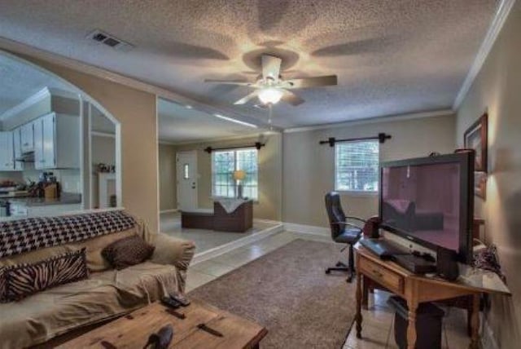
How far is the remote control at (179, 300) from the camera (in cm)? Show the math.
Opposite edges: (171, 293), (187, 305)
True size across the line of sight ≈ 12.8 cm
Size in the image = √((187 - 171)² + (305 - 293)²) = 20 px
Focal length ≈ 270 px
Distance from the camera = focal length · true size / size in the image = 270 · 12.8 / 20 = 172.8 cm
